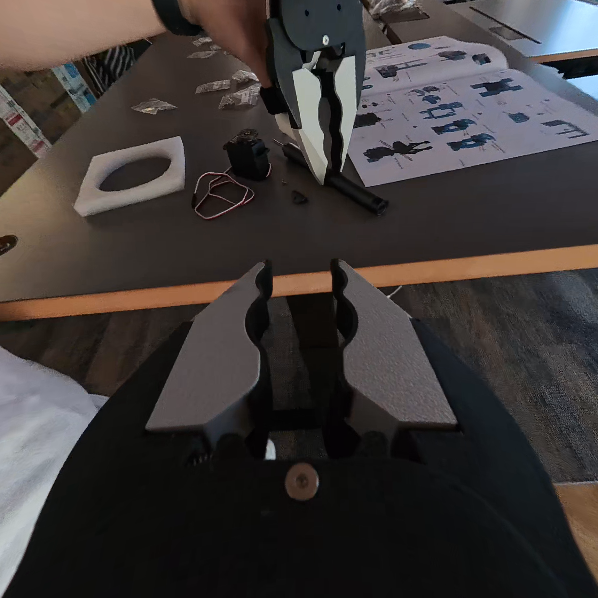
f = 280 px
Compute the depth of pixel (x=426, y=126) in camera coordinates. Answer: About 33.3 centimetres from the camera.
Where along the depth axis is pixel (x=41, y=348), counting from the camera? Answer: 154.1 centimetres or so.
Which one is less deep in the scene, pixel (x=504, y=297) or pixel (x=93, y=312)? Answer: Pixel (x=93, y=312) is closer to the camera.
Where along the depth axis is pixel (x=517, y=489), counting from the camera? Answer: Its depth is about 5.3 centimetres.
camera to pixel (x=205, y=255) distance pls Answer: Maybe 25.7 centimetres.
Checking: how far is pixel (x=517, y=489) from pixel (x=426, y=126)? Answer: Around 39.3 centimetres.
